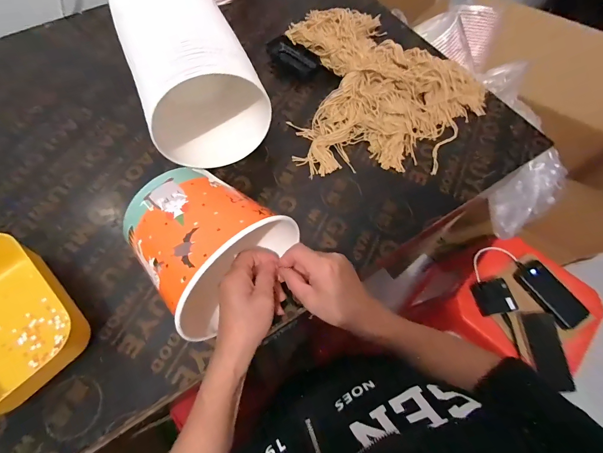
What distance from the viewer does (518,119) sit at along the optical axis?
0.533 m

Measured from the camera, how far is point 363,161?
1.625 ft

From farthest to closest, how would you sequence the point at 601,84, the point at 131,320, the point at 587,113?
the point at 587,113
the point at 601,84
the point at 131,320

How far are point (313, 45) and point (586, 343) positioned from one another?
864 mm

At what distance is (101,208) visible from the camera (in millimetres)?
463

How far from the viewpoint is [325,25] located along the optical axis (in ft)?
1.892

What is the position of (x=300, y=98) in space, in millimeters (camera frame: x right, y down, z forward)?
(-1, -238, 565)

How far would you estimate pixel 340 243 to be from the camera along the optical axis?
0.437 metres

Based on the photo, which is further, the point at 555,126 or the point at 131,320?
the point at 555,126

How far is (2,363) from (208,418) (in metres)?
0.289

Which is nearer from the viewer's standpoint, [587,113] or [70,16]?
[70,16]

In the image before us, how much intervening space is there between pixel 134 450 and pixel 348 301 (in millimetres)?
425

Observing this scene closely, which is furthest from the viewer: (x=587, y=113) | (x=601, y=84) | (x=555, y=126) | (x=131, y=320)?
(x=555, y=126)

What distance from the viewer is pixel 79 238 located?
0.441 m

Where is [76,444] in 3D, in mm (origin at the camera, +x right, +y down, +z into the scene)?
(-253, 245, 341)

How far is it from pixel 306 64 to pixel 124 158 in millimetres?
371

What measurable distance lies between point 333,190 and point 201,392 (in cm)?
31.8

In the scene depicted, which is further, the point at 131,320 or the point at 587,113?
the point at 587,113

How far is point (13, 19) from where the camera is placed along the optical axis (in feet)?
2.126

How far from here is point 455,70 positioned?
534 millimetres

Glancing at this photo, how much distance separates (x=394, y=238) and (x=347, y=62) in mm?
329

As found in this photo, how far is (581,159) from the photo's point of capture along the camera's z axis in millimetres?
1141

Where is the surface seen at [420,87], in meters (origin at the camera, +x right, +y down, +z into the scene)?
(0.205, -0.240, 0.526)
